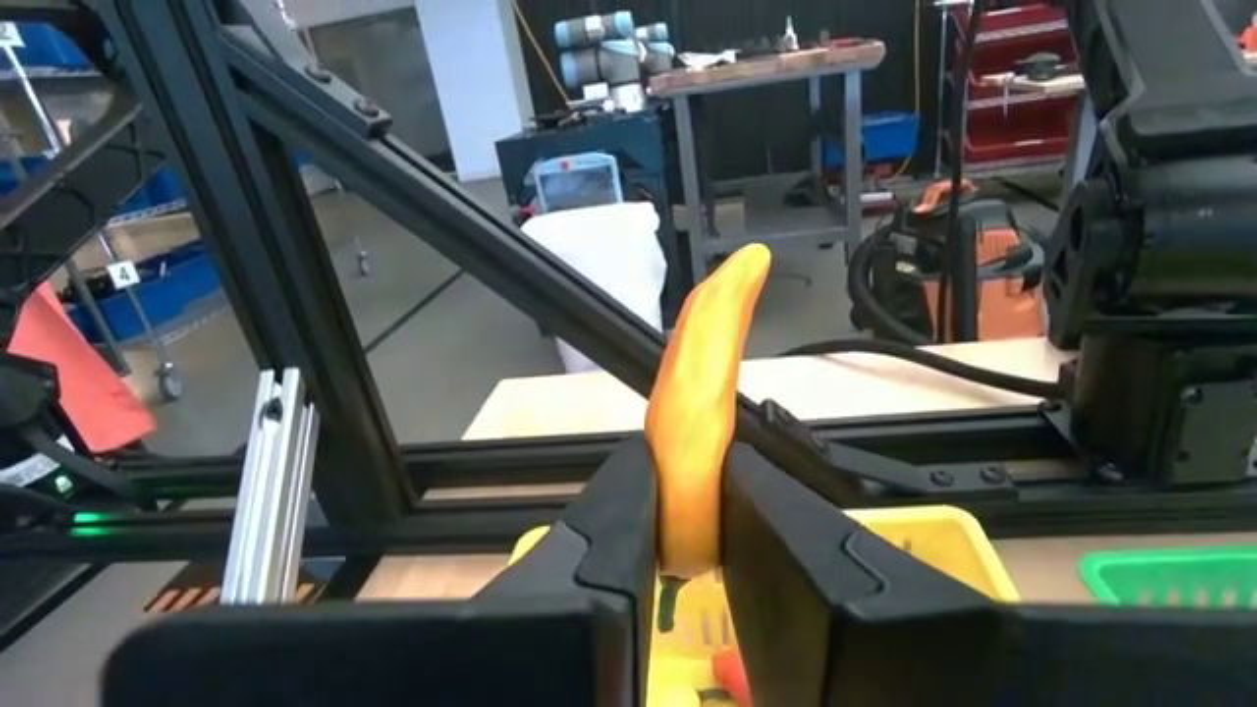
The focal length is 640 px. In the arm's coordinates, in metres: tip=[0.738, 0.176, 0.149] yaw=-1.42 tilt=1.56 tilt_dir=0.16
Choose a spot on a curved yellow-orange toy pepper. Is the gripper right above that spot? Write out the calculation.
Curved yellow-orange toy pepper: at (700, 401)
Where the gripper would land: (694, 466)
Offset right in the picture ~ 0.003 m
Offset up in the picture ~ -0.003 m
Picture right, in the arm's axes = (cos(yaw), sin(yaw)) = (cos(-1.42), sin(-1.42)) = (0.150, -0.989)
Picture up, in the arm's axes = (-sin(yaw), cos(yaw)) = (0.989, 0.150)
Move = offset right * picture right + offset up * picture up = 0.003 * (0.150, -0.989) + (-0.003) * (0.989, 0.150) = (-0.003, -0.003) m
Goal = tip + move = (0.738, 0.176) + (-0.003, -0.003) = (0.735, 0.173) m
Distance to move = sqrt((-0.003)**2 + (-0.003)**2) = 0.004 m
Lined up (within 0.02 m)? 0.004 < 0.02, so yes
